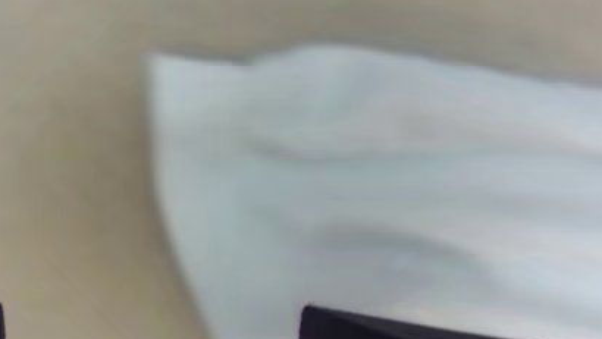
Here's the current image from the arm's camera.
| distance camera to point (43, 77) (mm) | 135 |
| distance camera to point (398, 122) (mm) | 157 |
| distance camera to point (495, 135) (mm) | 164 |
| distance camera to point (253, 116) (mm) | 147 |
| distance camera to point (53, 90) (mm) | 135 |
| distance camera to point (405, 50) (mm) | 156 |
